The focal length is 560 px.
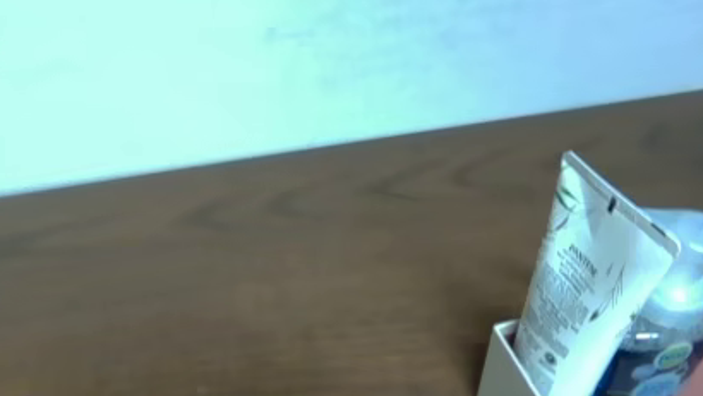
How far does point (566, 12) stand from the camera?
0.65 metres

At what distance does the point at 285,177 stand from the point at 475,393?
319 millimetres

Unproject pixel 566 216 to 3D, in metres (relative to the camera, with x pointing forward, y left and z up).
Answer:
(0.285, -0.107, -0.010)

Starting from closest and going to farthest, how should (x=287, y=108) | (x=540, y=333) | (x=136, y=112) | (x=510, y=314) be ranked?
(x=540, y=333), (x=510, y=314), (x=136, y=112), (x=287, y=108)

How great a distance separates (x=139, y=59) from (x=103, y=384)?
1.047ft

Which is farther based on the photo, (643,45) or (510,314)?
(643,45)

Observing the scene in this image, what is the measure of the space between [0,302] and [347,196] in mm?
349

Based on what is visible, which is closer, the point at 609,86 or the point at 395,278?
the point at 395,278

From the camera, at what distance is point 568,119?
71.9 cm

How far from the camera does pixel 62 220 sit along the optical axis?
569 mm

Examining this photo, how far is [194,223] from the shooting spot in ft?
1.86

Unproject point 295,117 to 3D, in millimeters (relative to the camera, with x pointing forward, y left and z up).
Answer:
(642, 65, 91)

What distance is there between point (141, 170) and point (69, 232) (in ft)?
0.37

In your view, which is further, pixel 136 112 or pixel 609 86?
pixel 609 86

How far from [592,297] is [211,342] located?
298 mm

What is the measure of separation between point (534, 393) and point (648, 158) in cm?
44.2

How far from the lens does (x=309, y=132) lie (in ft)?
2.17

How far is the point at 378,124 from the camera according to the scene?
26.60 inches

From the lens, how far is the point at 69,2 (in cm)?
50.8

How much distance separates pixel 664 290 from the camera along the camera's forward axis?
0.32 meters

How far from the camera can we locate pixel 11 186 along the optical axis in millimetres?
601

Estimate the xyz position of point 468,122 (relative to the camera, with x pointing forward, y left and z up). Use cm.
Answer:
(70.9, -14.4, 9.3)

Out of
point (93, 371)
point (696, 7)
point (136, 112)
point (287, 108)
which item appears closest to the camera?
point (93, 371)
